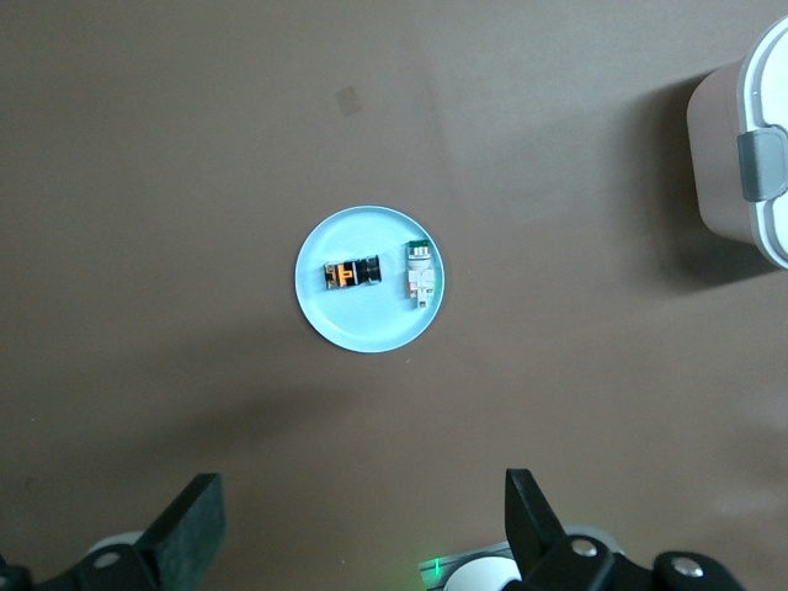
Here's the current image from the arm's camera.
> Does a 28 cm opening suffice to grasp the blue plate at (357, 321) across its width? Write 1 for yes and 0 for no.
1
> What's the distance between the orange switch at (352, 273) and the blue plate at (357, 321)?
approx. 7.0 cm
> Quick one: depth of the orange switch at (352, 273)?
approx. 57.5 cm
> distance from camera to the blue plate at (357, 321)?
approx. 61.2 cm
